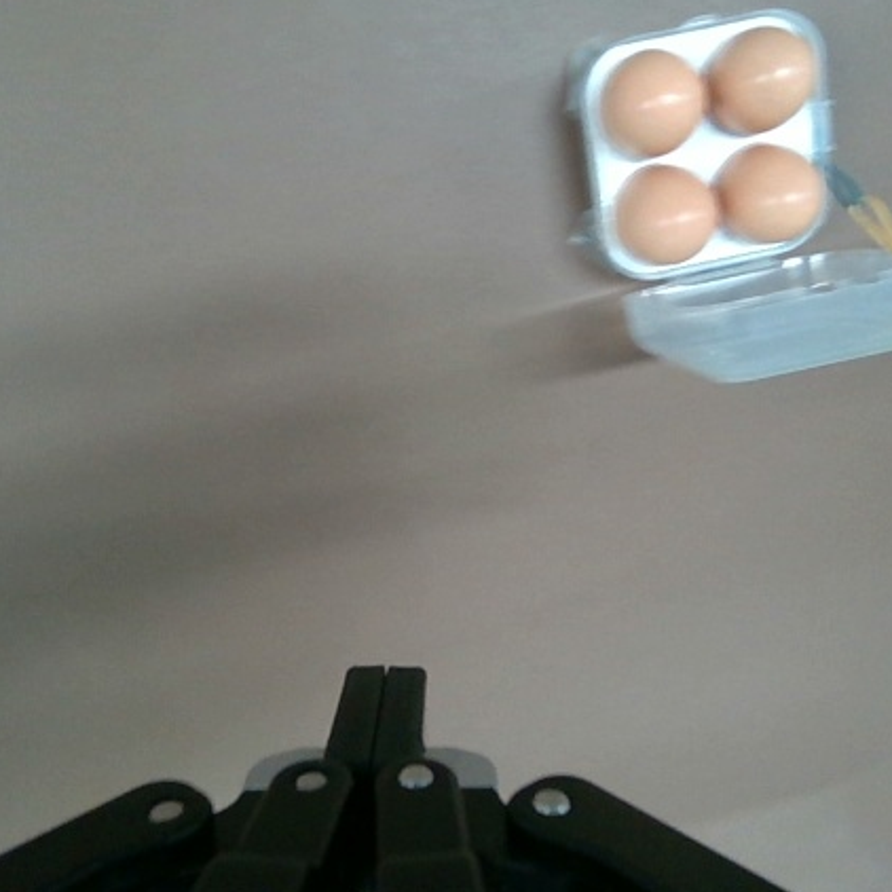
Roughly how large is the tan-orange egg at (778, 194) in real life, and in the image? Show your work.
Real size: about 4.2 cm
Edges: (717, 194), (823, 194)
Apparent size = 823 - 717 = 106 px
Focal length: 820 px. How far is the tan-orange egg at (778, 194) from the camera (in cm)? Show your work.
Depth = focal length * real size / apparent size = 820 * 4.2 / 106 = 32.5 cm
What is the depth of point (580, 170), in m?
0.374
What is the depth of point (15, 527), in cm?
40.3
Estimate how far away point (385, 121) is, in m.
0.360
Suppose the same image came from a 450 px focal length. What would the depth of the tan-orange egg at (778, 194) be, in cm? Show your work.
Depth = focal length * real size / apparent size = 450 * 4.2 / 106 = 17.8 cm
